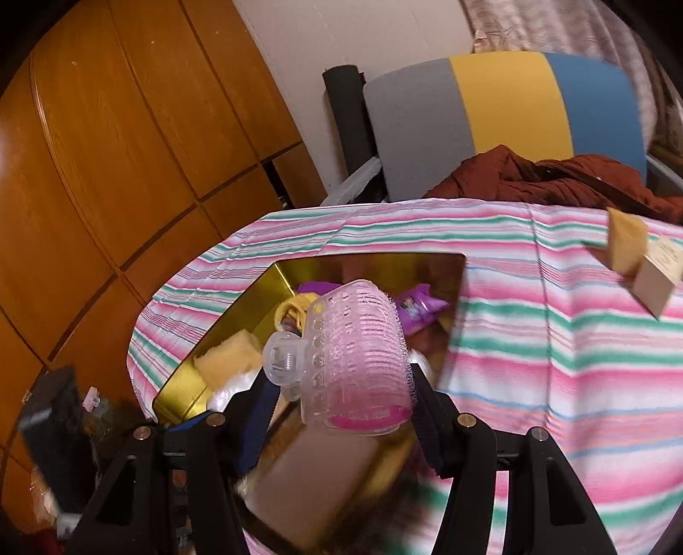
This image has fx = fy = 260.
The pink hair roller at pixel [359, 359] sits 0.10 m from the camera.
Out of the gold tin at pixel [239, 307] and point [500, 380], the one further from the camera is the gold tin at pixel [239, 307].
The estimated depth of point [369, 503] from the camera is 0.13 m.
